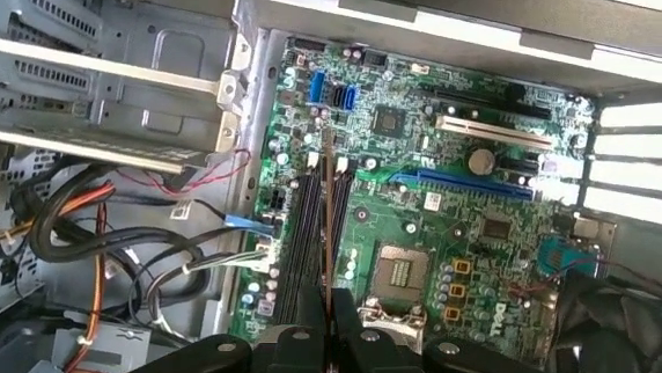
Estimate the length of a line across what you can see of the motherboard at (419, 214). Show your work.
Real span ≈ 23.5 cm
Edge pixels: (258, 183), (563, 242)
Span in pixels = sqrt((563 - 258)^2 + (242 - 183)^2) = 311 px
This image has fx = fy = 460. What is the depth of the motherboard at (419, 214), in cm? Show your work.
Depth = focal length * real span / span in pixels = 460 * 23.5 / 311 = 34.8 cm
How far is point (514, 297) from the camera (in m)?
0.35
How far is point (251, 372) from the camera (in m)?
0.10
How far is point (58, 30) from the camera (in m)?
0.27
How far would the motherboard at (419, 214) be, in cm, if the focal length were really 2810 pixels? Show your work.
Depth = focal length * real span / span in pixels = 2810 * 23.5 / 311 = 212.3 cm
